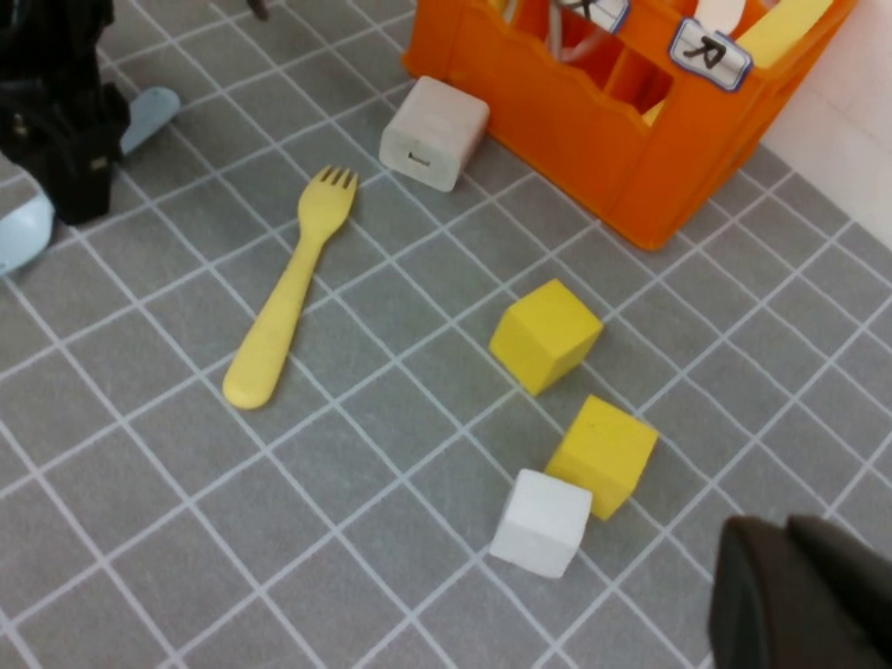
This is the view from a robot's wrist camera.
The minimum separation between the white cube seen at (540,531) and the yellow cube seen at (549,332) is 2in.
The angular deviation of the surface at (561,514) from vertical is 86°.
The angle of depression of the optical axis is 55°.
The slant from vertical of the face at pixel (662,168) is 0°.
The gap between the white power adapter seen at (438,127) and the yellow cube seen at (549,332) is 4in.
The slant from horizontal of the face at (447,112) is 0°.
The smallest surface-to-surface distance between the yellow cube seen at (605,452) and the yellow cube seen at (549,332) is 1in.
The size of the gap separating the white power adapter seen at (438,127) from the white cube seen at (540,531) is 7in.
